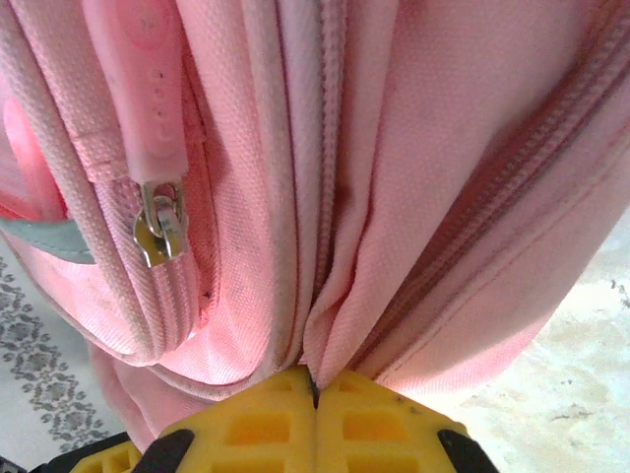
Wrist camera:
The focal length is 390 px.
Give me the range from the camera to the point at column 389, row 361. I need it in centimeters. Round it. 10 cm
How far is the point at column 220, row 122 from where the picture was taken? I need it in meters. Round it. 0.08 m
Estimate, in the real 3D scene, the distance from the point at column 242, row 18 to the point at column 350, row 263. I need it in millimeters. 52 mm
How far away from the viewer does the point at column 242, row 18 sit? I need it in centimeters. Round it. 7 cm
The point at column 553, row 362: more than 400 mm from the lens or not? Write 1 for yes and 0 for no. 0
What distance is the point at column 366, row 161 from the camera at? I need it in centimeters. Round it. 8 cm
